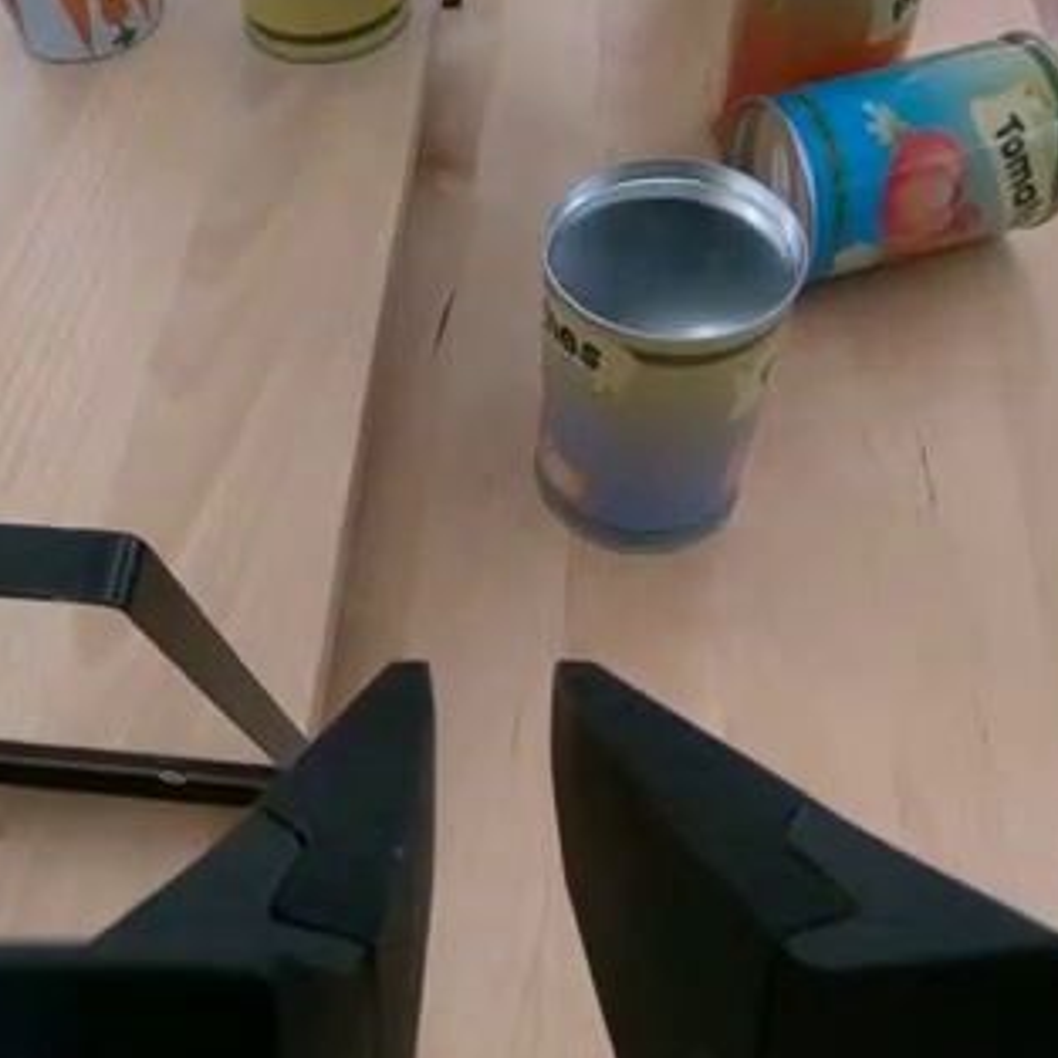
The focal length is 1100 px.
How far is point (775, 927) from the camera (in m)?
0.06
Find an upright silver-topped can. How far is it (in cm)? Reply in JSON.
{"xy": [670, 339], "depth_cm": 26.8}
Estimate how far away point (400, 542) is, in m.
0.36
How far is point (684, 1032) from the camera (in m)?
0.07
